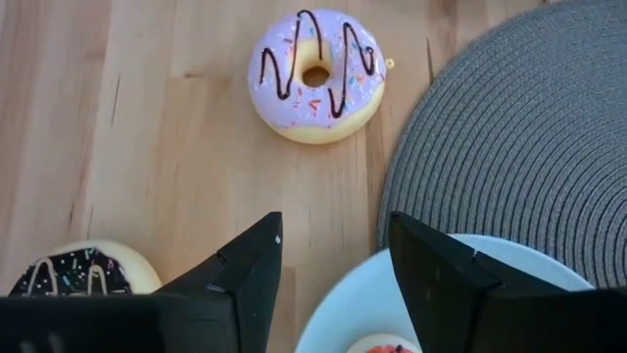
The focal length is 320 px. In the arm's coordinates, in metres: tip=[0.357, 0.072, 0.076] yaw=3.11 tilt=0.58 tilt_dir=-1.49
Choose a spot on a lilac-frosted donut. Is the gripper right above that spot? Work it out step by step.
Lilac-frosted donut: at (315, 74)
Spot straight below the gripper: (339, 238)
Offset right in the image ~ -0.014 m
Offset up in the image ~ 0.104 m
Image right, in the arm's axes = (cos(yaw), sin(yaw)) = (cos(3.11), sin(3.11)) = (-1.000, 0.032)
Image up, in the arm's axes = (-sin(yaw), cos(yaw)) = (-0.032, -1.000)
Move = offset right * image right + offset up * image up = -0.014 * (-1.000, 0.032) + 0.104 * (-0.032, -1.000) = (0.011, -0.104) m
New position = tip + move = (0.357, 0.072) + (0.011, -0.104) = (0.368, -0.032) m
Length of the move = sqrt(0.011**2 + (-0.104)**2) = 0.105 m
Lined up (within 0.02 m)? 0.105 >= 0.02, so no
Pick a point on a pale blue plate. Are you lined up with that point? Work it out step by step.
Pale blue plate: at (338, 314)
Spot straight below the gripper: (339, 238)
Offset right in the image ~ -0.002 m
Offset up in the image ~ -0.043 m
Image right, in the arm's axes = (cos(yaw), sin(yaw)) = (cos(3.11), sin(3.11)) = (-1.000, 0.032)
Image up, in the arm's axes = (-sin(yaw), cos(yaw)) = (-0.032, -1.000)
Move = offset right * image right + offset up * image up = -0.002 * (-1.000, 0.032) + (-0.043) * (-0.032, -1.000) = (0.003, 0.043) m
New position = tip + move = (0.357, 0.072) + (0.003, 0.043) = (0.360, 0.115) m
Length of the move = sqrt(0.003**2 + 0.043**2) = 0.043 m
Lined up (within 0.02 m)? 0.043 >= 0.02, so no
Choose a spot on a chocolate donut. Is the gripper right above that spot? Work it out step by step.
Chocolate donut: at (78, 275)
Spot straight below the gripper: (339, 238)
Offset right in the image ~ -0.136 m
Offset up in the image ~ -0.020 m
Image right, in the arm's axes = (cos(yaw), sin(yaw)) = (cos(3.11), sin(3.11)) = (-1.000, 0.032)
Image up, in the arm's axes = (-sin(yaw), cos(yaw)) = (-0.032, -1.000)
Move = offset right * image right + offset up * image up = -0.136 * (-1.000, 0.032) + (-0.020) * (-0.032, -1.000) = (0.137, 0.016) m
New position = tip + move = (0.357, 0.072) + (0.137, 0.016) = (0.494, 0.088) m
Length of the move = sqrt(0.137**2 + 0.016**2) = 0.138 m
Lined up (within 0.02 m)? 0.138 >= 0.02, so no
